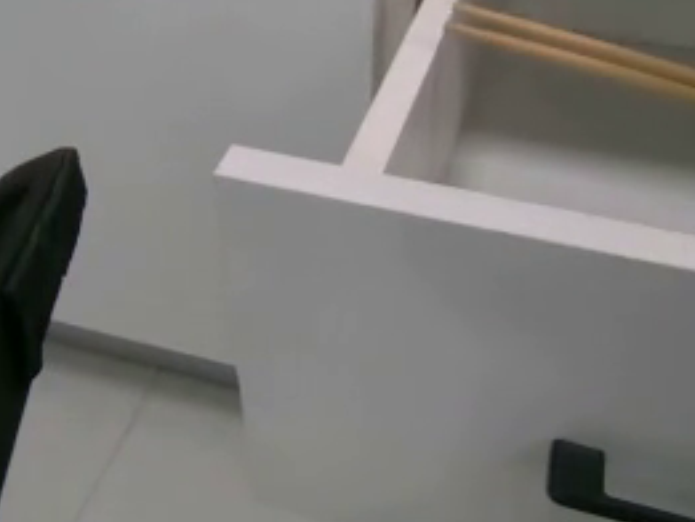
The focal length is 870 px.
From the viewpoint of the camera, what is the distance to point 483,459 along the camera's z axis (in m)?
0.373

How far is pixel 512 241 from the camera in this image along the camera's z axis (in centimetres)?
29.0

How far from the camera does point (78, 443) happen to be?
0.813m

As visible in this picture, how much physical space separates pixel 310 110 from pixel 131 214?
18.9cm

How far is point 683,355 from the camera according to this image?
0.988 feet

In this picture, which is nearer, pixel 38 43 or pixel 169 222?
pixel 38 43

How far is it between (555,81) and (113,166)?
0.330m

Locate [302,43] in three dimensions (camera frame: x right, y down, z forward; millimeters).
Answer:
(-28, -132, 532)

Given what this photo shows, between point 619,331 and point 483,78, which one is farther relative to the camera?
point 483,78

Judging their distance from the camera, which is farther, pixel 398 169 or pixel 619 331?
pixel 398 169

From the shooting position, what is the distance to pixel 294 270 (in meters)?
0.331

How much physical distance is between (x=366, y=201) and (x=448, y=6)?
8.07 inches

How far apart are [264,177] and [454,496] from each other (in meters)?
0.179

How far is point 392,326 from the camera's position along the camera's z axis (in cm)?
33.5

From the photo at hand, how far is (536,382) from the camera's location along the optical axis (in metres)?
0.332

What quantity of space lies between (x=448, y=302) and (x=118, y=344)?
23.77 inches

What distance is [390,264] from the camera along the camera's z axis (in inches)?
12.35

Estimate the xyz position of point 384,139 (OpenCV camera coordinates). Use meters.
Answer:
(0.017, -0.054, 0.389)

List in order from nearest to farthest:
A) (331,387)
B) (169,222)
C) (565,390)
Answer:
(565,390) < (331,387) < (169,222)

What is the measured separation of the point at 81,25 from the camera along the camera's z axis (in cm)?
57.0

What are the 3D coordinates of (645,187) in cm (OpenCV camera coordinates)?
(19.3, -4.7, 56.5)

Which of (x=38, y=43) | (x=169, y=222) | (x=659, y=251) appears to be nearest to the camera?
(x=659, y=251)

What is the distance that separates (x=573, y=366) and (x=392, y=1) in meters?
0.270
